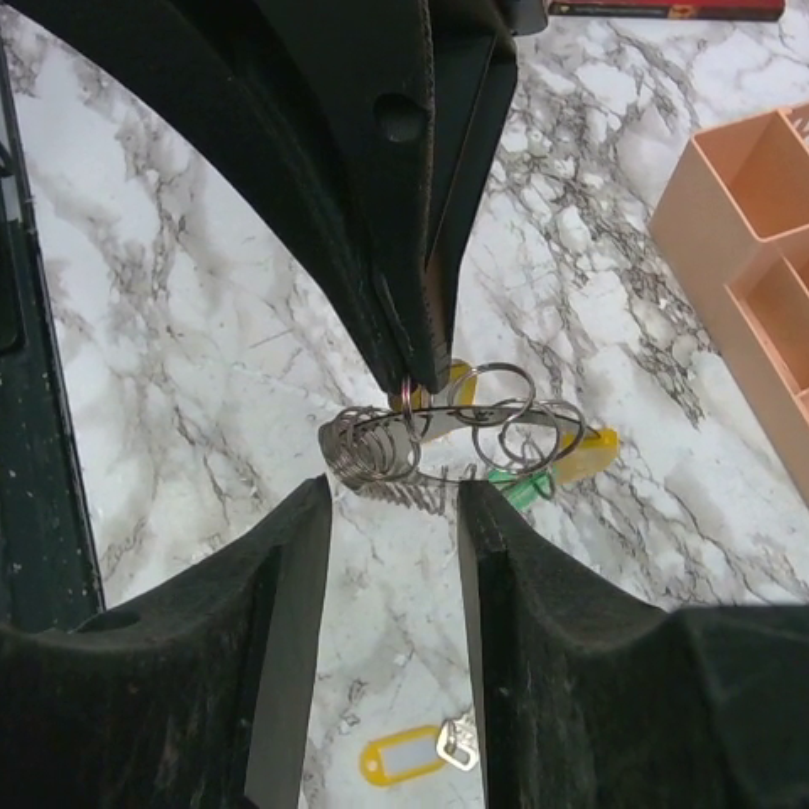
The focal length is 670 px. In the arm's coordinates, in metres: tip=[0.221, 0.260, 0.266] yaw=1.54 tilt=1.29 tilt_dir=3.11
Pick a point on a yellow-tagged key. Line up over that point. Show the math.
Yellow-tagged key: pixel (400, 757)
Going straight down, the gripper lands at: (404, 613)
Offset right in the image ≈ -0.003 m
Offset up in the image ≈ -0.075 m
Image right, in the arm's axes = (cos(yaw), sin(yaw)) = (cos(1.54), sin(1.54)) = (0.031, 1.000)
Image up, in the arm's axes = (-sin(yaw), cos(yaw)) = (-1.000, 0.031)
Move = offset right × image right + offset up × image up = -0.003 × (0.031, 1.000) + (-0.075) × (-1.000, 0.031) = (0.075, -0.005) m
Goal = tip + move = (0.221, 0.260) + (0.075, -0.005) = (0.296, 0.255) m
Distance to move = √(0.075² + (-0.005)²) = 0.075 m
Lined up before the move (within 0.02 m)? 0.075 ≥ 0.02, so no
